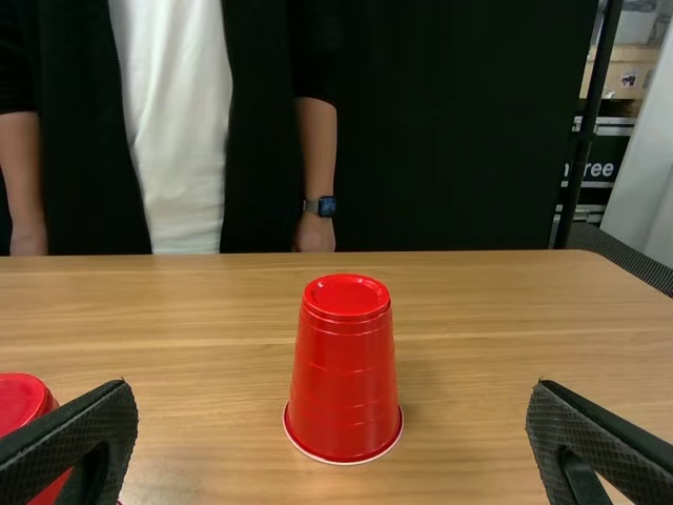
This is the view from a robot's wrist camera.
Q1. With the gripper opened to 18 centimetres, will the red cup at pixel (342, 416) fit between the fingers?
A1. Yes.

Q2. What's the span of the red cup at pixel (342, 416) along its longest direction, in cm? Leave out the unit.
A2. 13.7

